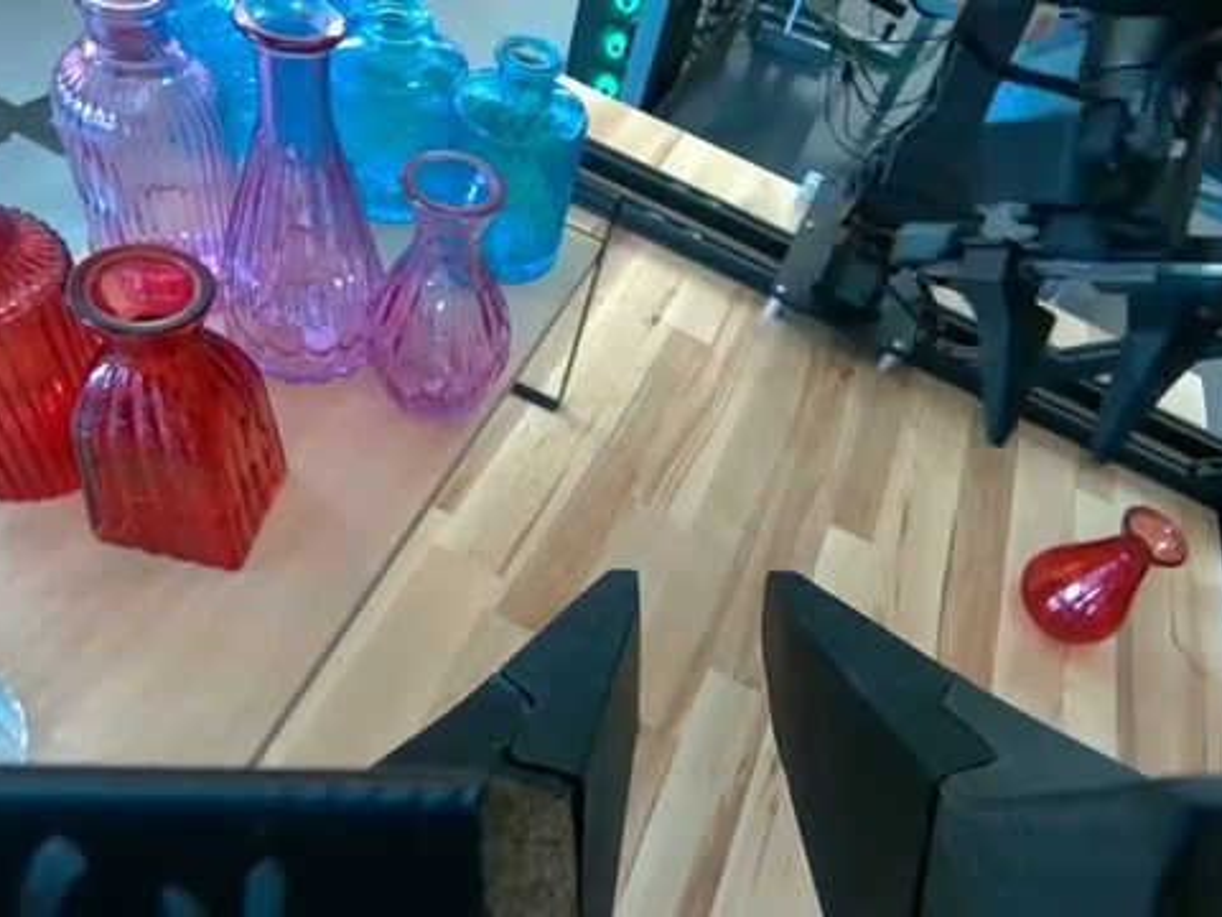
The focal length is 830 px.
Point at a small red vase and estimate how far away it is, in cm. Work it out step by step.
Position in the image: (1080, 576)
Edge pixels: (1033, 616), (1183, 540)
Size in the image = sqrt((1183 - 1033)**2 + (616 - 540)**2) = 168 px
Real size ~ 10.4 cm
Depth = focal length * real size / size in the image = 830 * 10.4 / 168 = 51.4 cm
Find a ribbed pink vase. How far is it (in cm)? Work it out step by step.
Position in the image: (441, 342)
Edge pixels: (387, 279), (501, 291)
Size in the image = sqrt((501 - 387)**2 + (291 - 279)**2) = 115 px
Real size ~ 4.4 cm
Depth = focal length * real size / size in the image = 830 * 4.4 / 115 = 31.8 cm
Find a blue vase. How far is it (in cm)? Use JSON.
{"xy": [520, 115], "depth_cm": 36.6}
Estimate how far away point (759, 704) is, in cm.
48.4
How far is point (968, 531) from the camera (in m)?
0.609
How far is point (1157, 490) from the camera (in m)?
0.695
